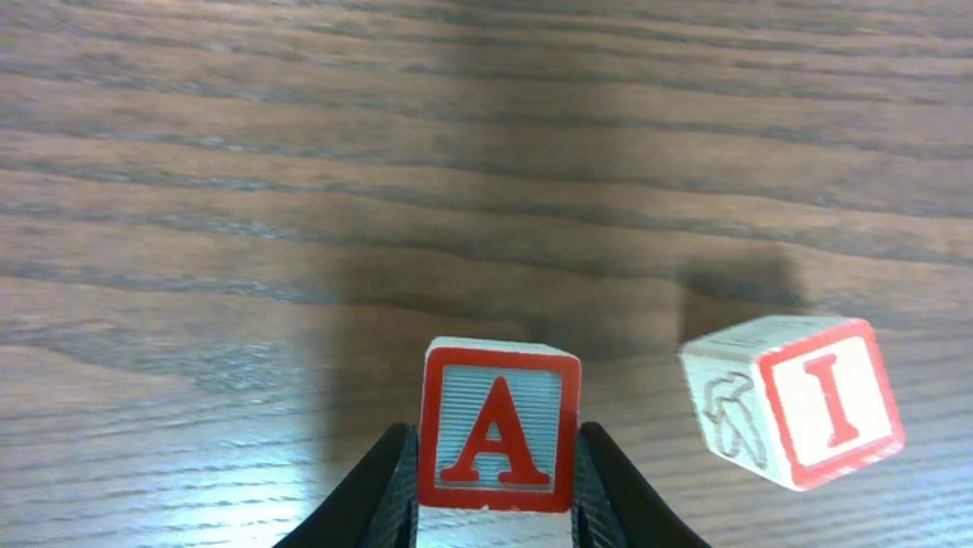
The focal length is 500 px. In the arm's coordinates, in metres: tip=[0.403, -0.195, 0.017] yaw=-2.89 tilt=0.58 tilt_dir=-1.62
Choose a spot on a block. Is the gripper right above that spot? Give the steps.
Block: at (785, 372)
Where the gripper would land: (485, 449)
Gap right in the picture: about 0.063 m
Gap up in the picture: about 0.015 m
Picture right, in the arm's axes = (cos(yaw), sin(yaw)) = (cos(-2.89), sin(-2.89)) = (-0.969, -0.249)
Picture up, in the arm's axes = (-sin(yaw), cos(yaw)) = (0.249, -0.969)
Move = gap right * picture right + gap up * picture up = 0.063 * (-0.969, -0.249) + 0.015 * (0.249, -0.969) = (-0.057, -0.030) m
Goal = tip + move = (0.403, -0.195) + (-0.057, -0.030) = (0.346, -0.225) m
Length of the move = sqrt((-0.057)^2 + (-0.030)^2) = 0.064 m
Lined up (within 0.02 m)? 0.064 >= 0.02, so no
